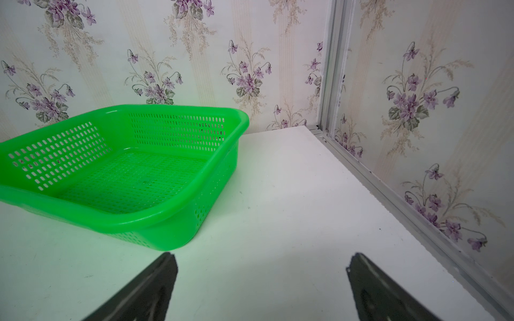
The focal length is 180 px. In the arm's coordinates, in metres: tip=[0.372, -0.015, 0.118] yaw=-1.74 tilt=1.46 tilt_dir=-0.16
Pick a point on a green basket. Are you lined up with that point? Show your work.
Green basket: at (133, 220)
Going straight down, the gripper lands: below the picture
Error right in the picture ~ -0.108 m
Error up in the picture ~ 0.048 m
Picture right, in the arm's axes = (cos(yaw), sin(yaw)) = (cos(-1.74), sin(-1.74)) = (-0.168, -0.986)
Picture up, in the arm's axes = (-sin(yaw), cos(yaw)) = (0.986, -0.168)
Move = error right * picture right + error up * picture up = -0.108 * (-0.168, -0.986) + 0.048 * (0.986, -0.168) = (0.065, 0.098) m
Target = tip + move = (0.372, -0.015) + (0.065, 0.098) = (0.437, 0.083) m
Length of the move = sqrt(0.065**2 + 0.098**2) = 0.118 m
Lined up (within 0.02 m)? 0.118 >= 0.02, so no
